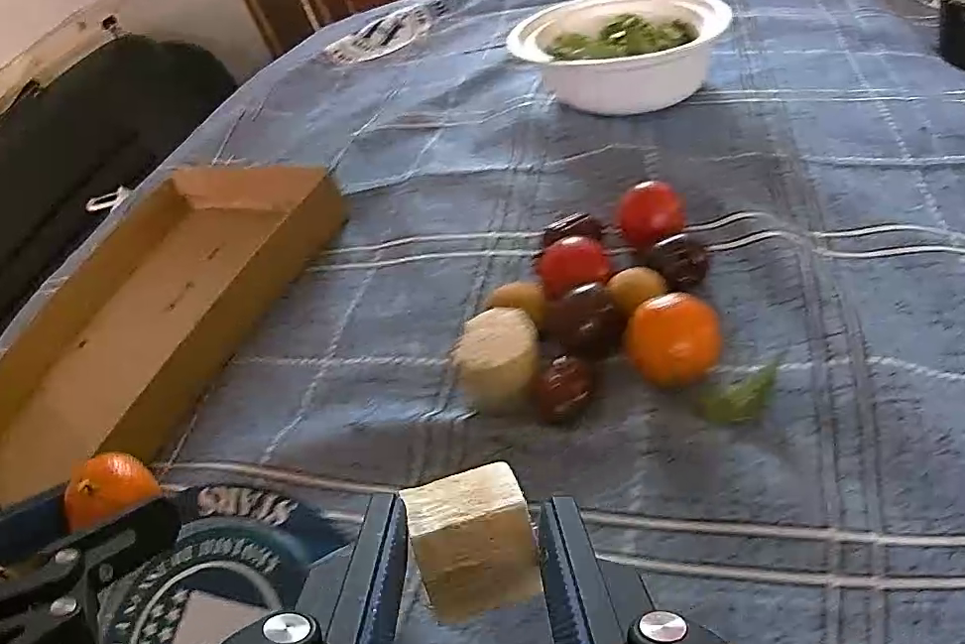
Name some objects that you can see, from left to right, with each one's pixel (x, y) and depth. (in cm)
beige cylindrical food piece: [495, 357], 22.5 cm
small brown fruit: [528, 297], 25.7 cm
dark brown date: [563, 388], 22.6 cm
red cherry tomato: [567, 264], 25.6 cm
dark brown date: [586, 321], 23.6 cm
dark brown date: [587, 225], 28.0 cm
small brown fruit: [631, 287], 24.0 cm
red cherry tomato: [651, 211], 26.1 cm
dark brown date: [682, 260], 24.6 cm
green leaf: [742, 402], 20.8 cm

